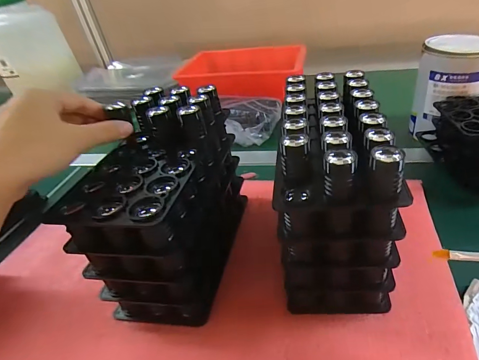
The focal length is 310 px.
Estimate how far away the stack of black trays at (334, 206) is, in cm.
32.1
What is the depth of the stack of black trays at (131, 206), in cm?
33.0
